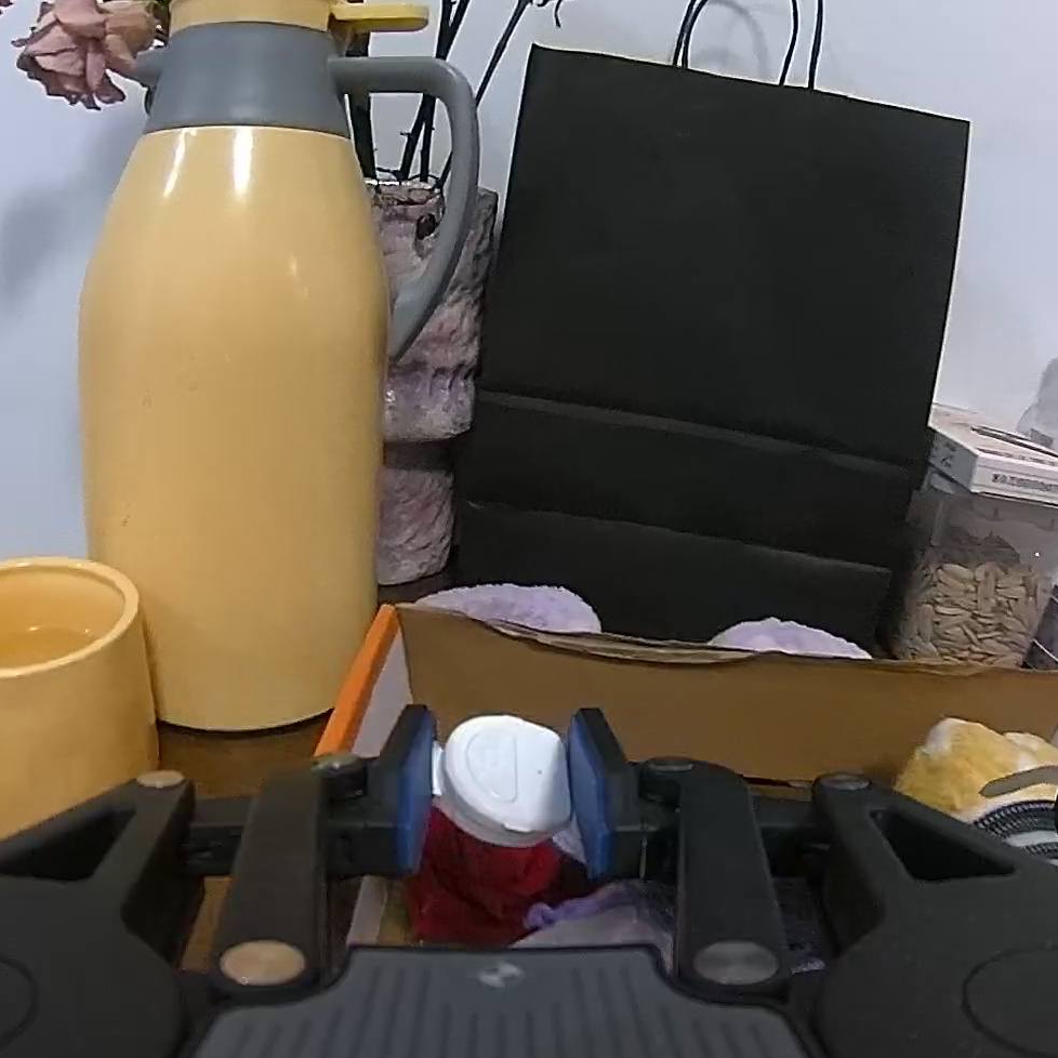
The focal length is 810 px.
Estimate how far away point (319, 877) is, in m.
0.07
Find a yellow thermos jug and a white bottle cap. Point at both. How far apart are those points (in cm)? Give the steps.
Yellow thermos jug: pixel (239, 334), depth ≈ 27.6 cm
White bottle cap: pixel (498, 769), depth ≈ 14.1 cm
Offset in the image plane ≈ 15.0 cm
Depth offset = 27.6 - 14.1 = 13.5 cm
Total distance = √(offset in the image plane² + depth offset²) = √(15.0² + 13.5²) = 20.2 cm
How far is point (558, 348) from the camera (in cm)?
42.7
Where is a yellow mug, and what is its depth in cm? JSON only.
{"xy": [28, 686], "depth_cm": 22.1}
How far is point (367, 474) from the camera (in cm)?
34.3
